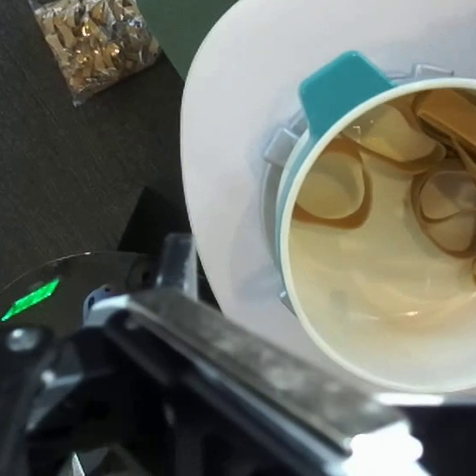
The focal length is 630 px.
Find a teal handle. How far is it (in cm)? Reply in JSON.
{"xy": [347, 83], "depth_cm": 23.1}
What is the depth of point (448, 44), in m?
0.308
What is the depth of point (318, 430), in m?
0.076
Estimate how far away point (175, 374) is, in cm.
9.5
